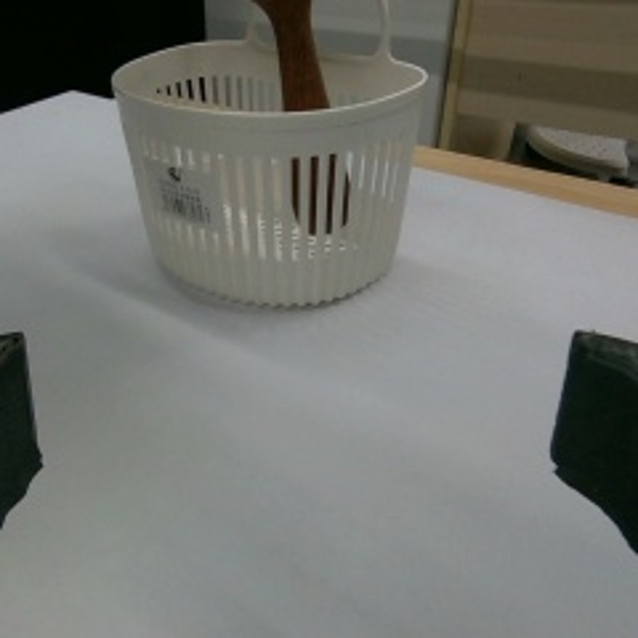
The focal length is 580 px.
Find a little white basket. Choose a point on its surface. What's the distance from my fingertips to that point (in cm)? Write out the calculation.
Where the fingertips would meet: pixel (289, 352), depth ≈ 11.2 cm
Little white basket: pixel (267, 227), depth ≈ 26.7 cm
Forward = object depth − fingertip depth = 26.7 − 11.2 = 15.5 cm
Right of the fingertips ≈ 0.2 cm
Down from the fingertips ≈ -4.9 cm
Total distance = √(forward² + right² + down²) = √(15.5² + 0.2² + (-4.9)²) = 16.3 cm
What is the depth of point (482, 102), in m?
1.381
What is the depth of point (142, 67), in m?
0.326
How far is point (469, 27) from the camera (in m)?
1.308
